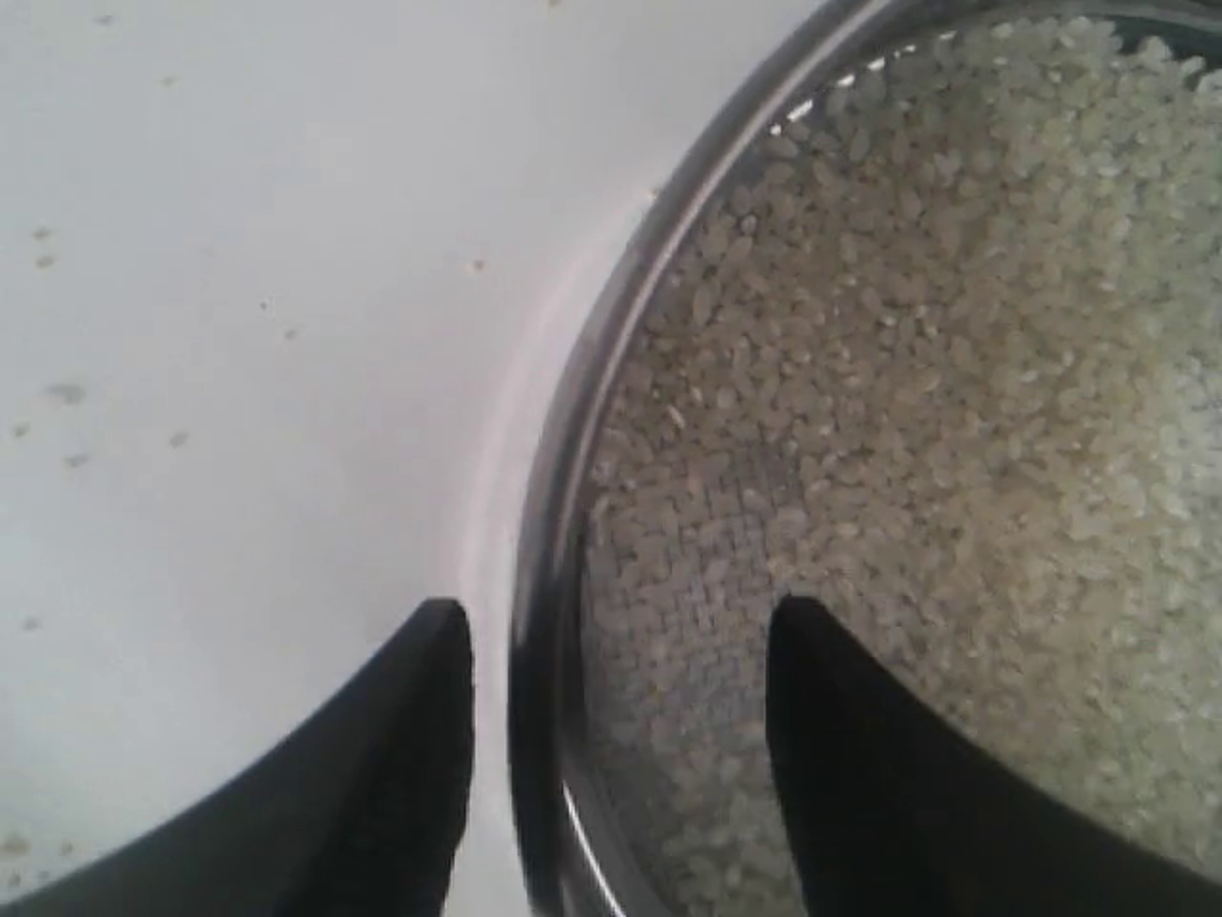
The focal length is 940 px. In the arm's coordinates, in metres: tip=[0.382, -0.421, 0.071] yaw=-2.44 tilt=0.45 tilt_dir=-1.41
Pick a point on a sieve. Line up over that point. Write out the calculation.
Sieve: pixel (583, 870)
Spot straight below the gripper: (579, 625)
Error right in the image ≈ 0.001 m
Error up in the image ≈ -0.036 m
Image right, in the arm's axes = (cos(yaw), sin(yaw)) = (cos(-2.44), sin(-2.44)) = (-0.764, -0.645)
Image up, in the arm's axes = (-sin(yaw), cos(yaw)) = (0.645, -0.764)
Move = error right × image right + error up × image up = 0.001 × (-0.764, -0.645) + (-0.036) × (0.645, -0.764) = (-0.024, 0.027) m
New position = tip + move = (0.382, -0.421) + (-0.024, 0.027) = (0.358, -0.394) m
Distance to move = √((-0.024)² + 0.027²) = 0.036 m
Lined up before the move (within 0.02 m)? 0.036 ≥ 0.02, so no
